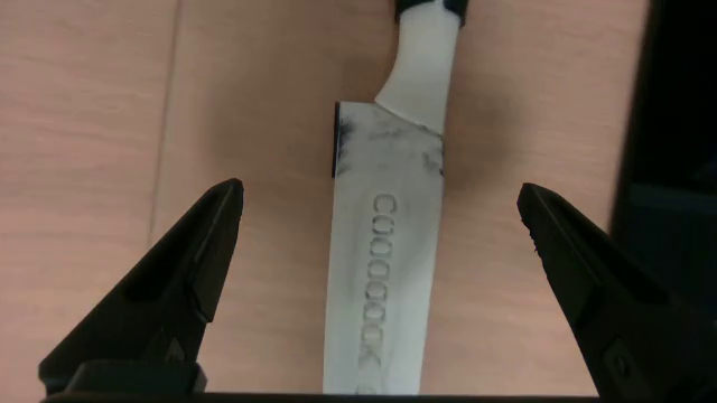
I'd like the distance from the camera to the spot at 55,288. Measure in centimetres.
about 15.2cm
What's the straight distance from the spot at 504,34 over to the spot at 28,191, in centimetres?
about 21.6cm
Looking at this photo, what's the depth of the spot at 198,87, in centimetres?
about 15.6cm
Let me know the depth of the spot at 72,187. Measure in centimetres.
about 15.3cm
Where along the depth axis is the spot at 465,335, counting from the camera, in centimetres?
about 16.4cm
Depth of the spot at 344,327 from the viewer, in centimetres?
about 14.9cm
